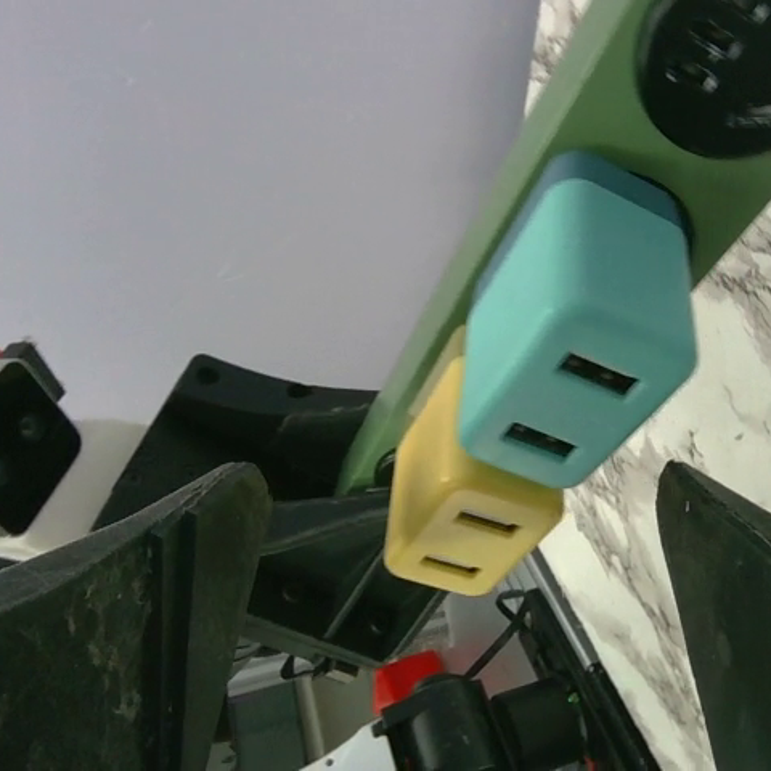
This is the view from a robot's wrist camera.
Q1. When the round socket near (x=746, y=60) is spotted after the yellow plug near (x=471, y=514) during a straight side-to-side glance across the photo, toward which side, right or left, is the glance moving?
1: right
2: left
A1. 1: right

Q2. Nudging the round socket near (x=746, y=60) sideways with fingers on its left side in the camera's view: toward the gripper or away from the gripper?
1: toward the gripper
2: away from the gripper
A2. 2: away from the gripper

